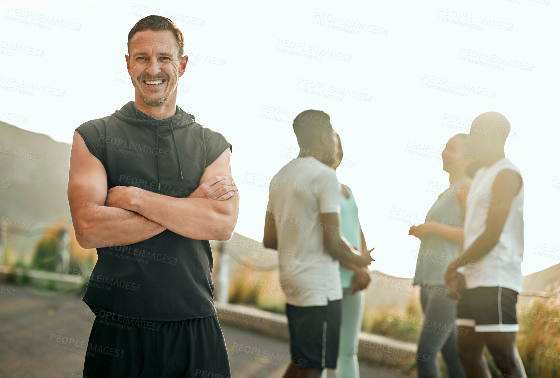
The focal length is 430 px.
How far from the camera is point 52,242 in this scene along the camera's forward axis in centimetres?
485

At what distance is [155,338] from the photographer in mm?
1351

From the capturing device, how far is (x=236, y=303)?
3.85 metres

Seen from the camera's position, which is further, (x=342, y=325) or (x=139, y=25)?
(x=342, y=325)

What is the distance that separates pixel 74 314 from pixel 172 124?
10.7 feet

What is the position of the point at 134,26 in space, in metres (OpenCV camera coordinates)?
(-0.55, -0.61, 1.62)

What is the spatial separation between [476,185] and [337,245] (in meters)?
0.82

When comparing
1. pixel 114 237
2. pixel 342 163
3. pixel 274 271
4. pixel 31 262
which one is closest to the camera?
pixel 114 237

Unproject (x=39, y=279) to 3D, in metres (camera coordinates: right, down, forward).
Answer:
(-2.56, 0.96, 4.57)

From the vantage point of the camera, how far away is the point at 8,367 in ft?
10.0

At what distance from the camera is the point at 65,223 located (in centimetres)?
500

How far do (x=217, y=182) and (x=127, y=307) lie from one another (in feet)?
1.62

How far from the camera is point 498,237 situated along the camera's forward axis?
2230 millimetres

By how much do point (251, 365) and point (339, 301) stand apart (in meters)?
1.27

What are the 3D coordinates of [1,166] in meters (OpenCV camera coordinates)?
(-3.60, -0.29, 5.55)

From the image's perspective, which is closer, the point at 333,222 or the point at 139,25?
the point at 139,25

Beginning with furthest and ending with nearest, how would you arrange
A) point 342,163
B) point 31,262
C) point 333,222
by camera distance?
point 31,262, point 342,163, point 333,222

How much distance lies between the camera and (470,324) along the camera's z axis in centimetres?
217

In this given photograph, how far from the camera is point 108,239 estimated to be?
54.2 inches

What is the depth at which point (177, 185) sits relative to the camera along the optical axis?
1.48 meters

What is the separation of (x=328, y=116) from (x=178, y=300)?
165cm

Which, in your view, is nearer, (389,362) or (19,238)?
(389,362)

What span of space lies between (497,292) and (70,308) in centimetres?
377
